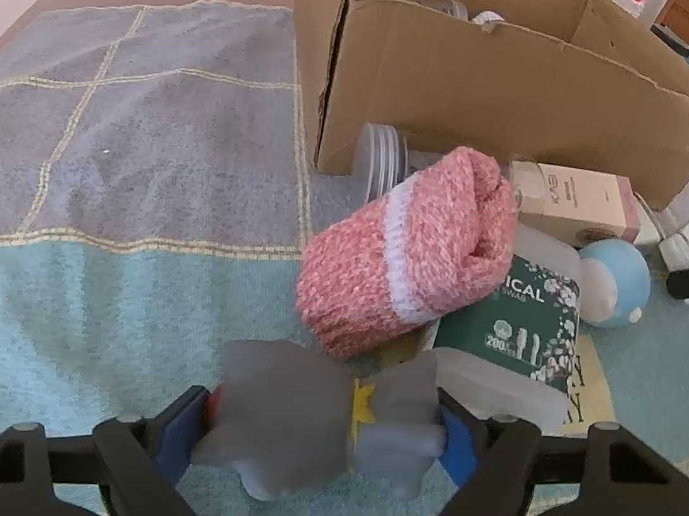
Question: Any idea how far the grey toy at (283,427) is from the pink sock roll at (430,248)? Report lengths in mm. Just the number.
Answer: 67

Question: Estimate the distance from the camera to the grey toy at (283,427). Report lengths in mm. Just the number.
Answer: 122

Question: Estimate the actual length of the pink sock roll at (430,248). Report lengths in mm. Just the number.
Answer: 90

